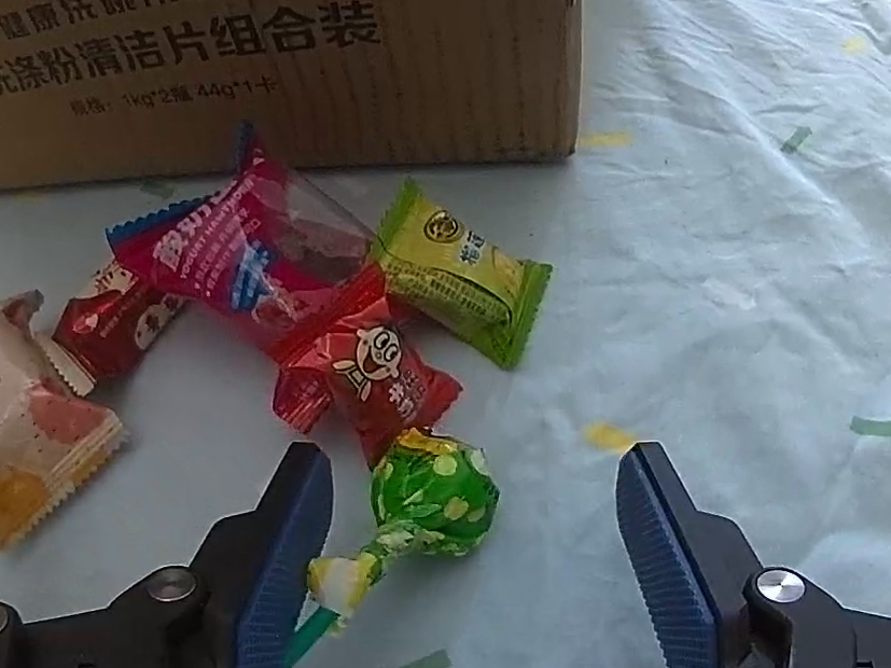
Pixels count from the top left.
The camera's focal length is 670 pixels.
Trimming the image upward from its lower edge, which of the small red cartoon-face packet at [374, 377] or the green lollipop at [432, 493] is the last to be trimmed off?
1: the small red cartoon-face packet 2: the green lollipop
1
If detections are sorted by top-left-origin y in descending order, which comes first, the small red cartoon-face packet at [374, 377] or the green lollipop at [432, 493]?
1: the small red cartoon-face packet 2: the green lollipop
2
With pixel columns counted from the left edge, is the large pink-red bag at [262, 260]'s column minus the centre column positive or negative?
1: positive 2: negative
2
